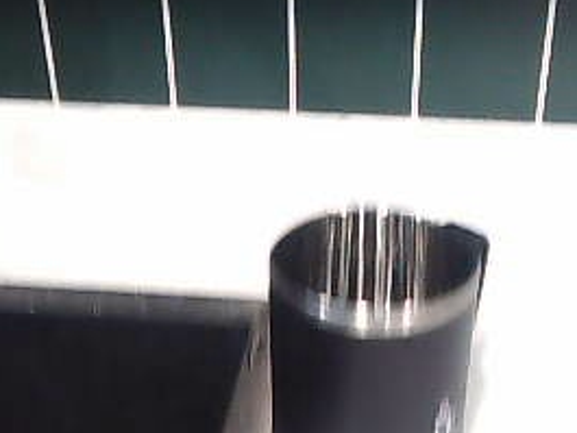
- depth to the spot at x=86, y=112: 25 in
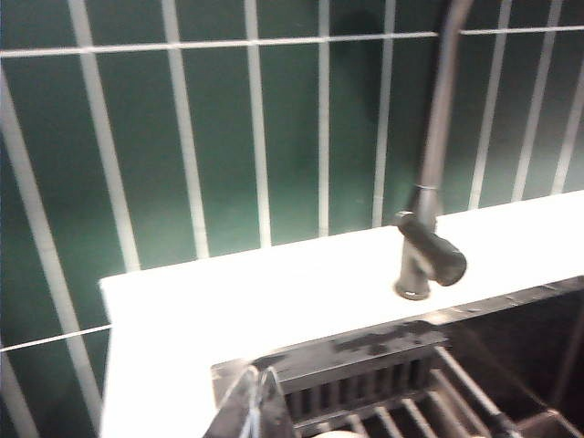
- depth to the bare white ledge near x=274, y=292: 21 in
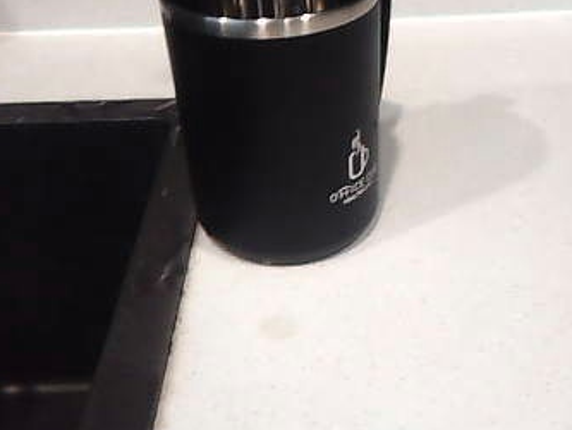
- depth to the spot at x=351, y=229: 13 in
